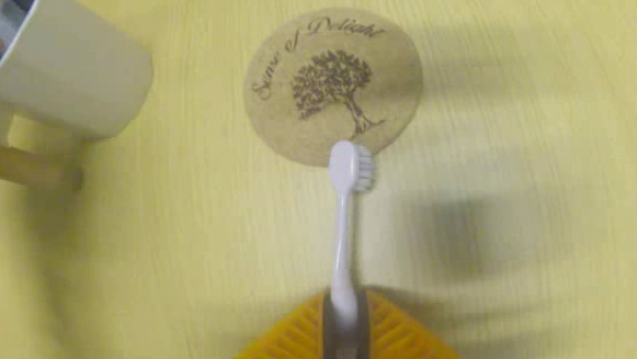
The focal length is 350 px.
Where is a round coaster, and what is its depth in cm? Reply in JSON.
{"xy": [331, 89], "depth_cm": 17.9}
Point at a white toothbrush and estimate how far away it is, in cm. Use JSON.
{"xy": [351, 160], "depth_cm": 15.8}
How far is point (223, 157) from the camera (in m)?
0.183
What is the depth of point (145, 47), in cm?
20.9
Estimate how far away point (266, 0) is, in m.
0.200
